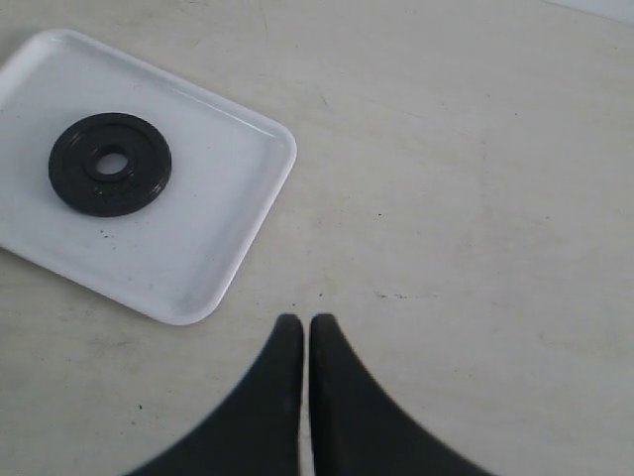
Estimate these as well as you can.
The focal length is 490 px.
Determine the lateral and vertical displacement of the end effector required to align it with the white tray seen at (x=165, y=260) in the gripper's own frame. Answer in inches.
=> Move 4.4 inches left and 3.5 inches down.
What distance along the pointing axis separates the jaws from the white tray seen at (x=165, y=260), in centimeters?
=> 24.0 centimeters or so.
